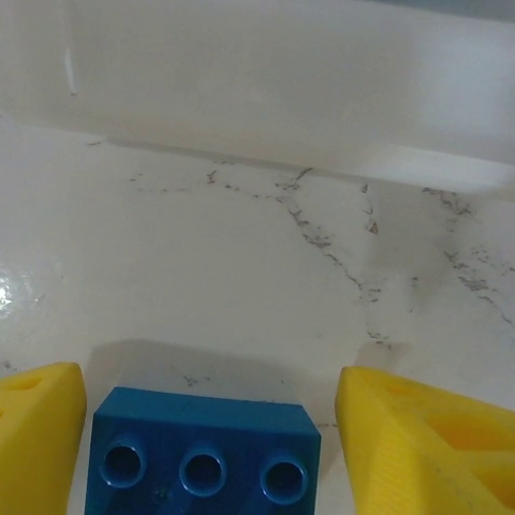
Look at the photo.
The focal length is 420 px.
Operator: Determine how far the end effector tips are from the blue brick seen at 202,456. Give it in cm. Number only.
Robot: 1.5
